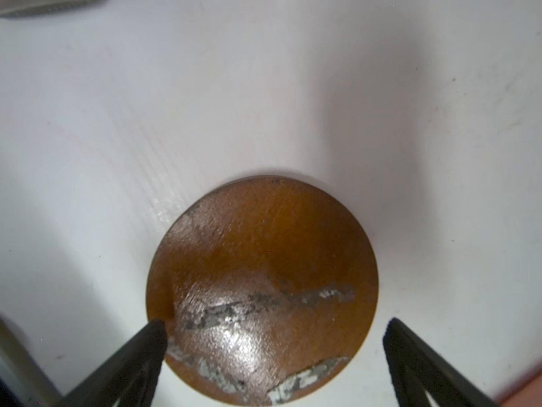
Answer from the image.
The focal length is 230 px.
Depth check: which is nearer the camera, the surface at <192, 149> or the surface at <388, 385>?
Of the surface at <192, 149> and the surface at <388, 385>, the lower depth value goes to the surface at <192, 149>.
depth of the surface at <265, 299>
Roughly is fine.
Measured from the camera, the surface at <265, 299> is 4 inches away.
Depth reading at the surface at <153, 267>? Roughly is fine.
The estimated depth of the surface at <153, 267> from the camera is 4 inches.
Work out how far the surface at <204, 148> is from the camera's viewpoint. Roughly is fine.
The distance from the camera to the surface at <204, 148> is 4 inches.
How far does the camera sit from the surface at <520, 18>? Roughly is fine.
The distance from the camera to the surface at <520, 18> is 4 inches.
